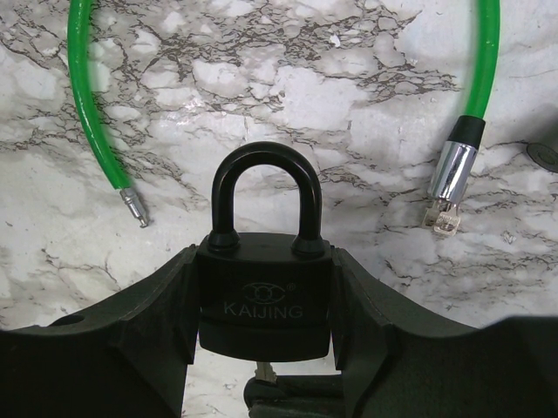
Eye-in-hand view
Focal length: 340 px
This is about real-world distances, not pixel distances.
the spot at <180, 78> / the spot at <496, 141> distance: 22.9cm.
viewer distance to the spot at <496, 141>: 24.1cm.
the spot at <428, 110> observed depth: 23.8cm.
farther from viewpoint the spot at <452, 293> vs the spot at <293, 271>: The spot at <452, 293>.
